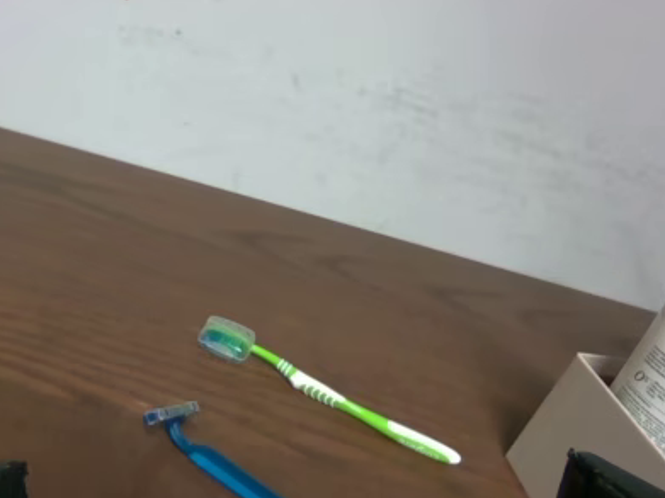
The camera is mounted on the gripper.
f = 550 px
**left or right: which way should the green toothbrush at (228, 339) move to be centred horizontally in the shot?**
Right.

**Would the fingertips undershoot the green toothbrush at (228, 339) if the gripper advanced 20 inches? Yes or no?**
No.

